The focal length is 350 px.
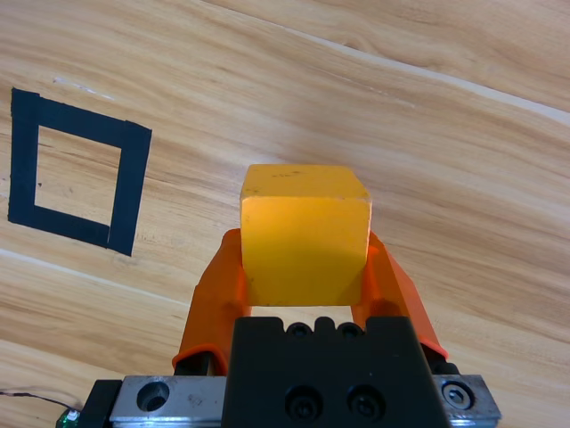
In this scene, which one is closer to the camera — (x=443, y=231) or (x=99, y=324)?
(x=443, y=231)

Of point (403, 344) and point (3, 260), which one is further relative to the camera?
point (3, 260)

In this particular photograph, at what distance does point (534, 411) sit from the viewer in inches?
11.70

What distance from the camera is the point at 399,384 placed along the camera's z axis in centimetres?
6.7

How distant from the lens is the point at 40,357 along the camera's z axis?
316mm

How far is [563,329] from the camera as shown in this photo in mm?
271

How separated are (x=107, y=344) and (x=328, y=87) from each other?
28.1cm

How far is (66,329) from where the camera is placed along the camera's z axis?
0.998 ft

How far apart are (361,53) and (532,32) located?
0.103 metres

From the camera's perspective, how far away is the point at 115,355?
1.015 feet

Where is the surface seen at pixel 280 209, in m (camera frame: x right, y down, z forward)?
(-0.001, -0.004, 0.113)

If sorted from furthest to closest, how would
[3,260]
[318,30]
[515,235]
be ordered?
[3,260]
[515,235]
[318,30]

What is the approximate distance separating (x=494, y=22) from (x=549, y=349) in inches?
9.81

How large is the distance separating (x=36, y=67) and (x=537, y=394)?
1.520 ft

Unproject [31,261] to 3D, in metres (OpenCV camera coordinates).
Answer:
(-0.210, 0.033, 0.286)

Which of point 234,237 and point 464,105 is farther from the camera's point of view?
point 464,105

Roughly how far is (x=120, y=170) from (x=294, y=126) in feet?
0.433

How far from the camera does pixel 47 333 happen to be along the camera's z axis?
12.10 inches

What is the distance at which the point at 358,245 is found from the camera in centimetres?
11.8

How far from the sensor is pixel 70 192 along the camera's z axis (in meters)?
0.264

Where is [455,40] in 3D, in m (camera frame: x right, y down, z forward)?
(0.106, -0.112, 0.215)

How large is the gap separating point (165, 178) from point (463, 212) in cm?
21.7

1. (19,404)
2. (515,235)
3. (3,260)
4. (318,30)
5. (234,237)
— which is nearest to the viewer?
(234,237)
